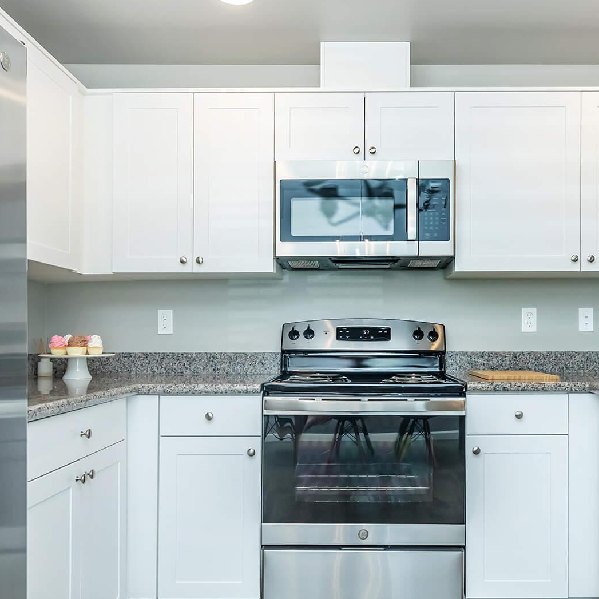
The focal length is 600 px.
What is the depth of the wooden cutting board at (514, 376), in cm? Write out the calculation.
Edge pixels: (471, 375), (559, 376)
Actual span ≈ 36.3 cm
Apparent span = sqrt((559 - 471)^2 + (376 - 375)^2) = 88 px
Distance from the camera = focal length * actual span / apparent span = 600 * 36.3 / 88 = 247.5 cm
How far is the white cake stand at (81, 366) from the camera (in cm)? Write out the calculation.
Edge pixels: (37, 356), (116, 356)
Actual span ≈ 30.6 cm
Apparent span = 116 - 37 = 79 px
Distance from the camera = focal length * actual span / apparent span = 600 * 30.6 / 79 = 232.4 cm
